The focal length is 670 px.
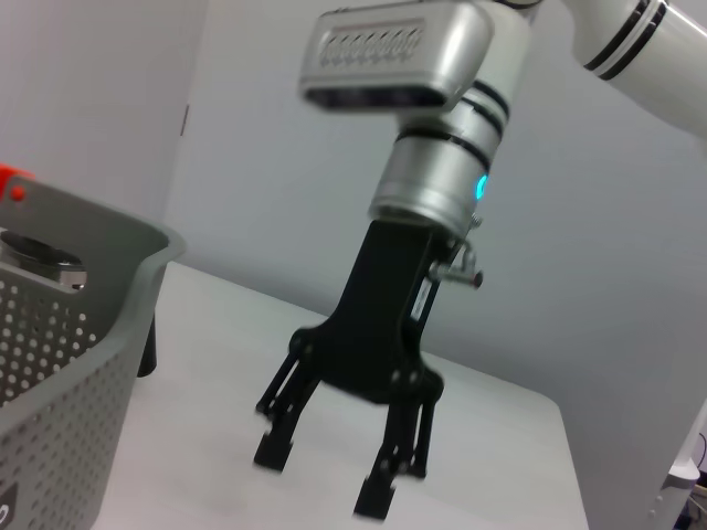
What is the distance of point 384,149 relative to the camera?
89.4cm

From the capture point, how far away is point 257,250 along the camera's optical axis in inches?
37.43

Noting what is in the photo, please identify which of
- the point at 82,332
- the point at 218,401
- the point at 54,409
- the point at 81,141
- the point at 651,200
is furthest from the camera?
the point at 651,200

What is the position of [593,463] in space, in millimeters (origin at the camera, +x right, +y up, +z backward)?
(348, -273, -956)

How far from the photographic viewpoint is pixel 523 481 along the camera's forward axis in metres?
0.639

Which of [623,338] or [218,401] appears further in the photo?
[623,338]

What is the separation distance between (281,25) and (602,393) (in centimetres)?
65.5

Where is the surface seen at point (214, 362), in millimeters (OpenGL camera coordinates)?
(-133, -94, -681)

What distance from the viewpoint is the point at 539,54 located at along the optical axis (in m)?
0.841

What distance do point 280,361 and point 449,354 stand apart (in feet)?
1.013

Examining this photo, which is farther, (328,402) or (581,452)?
(581,452)

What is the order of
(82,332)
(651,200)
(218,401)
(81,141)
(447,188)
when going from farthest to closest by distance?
(651,200)
(81,141)
(218,401)
(82,332)
(447,188)

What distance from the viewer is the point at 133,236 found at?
0.414 meters

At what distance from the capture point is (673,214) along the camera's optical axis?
862mm

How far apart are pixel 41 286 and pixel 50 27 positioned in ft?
0.950

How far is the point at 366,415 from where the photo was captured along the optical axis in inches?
26.32

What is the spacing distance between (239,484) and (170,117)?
54.3cm

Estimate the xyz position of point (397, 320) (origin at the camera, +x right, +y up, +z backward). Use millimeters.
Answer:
(28, -28, -367)

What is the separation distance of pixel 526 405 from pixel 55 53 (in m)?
0.637

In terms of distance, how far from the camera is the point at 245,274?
0.962 m

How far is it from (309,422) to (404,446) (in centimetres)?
25.9

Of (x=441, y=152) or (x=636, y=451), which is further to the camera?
(x=636, y=451)

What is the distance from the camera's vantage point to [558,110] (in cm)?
85.3
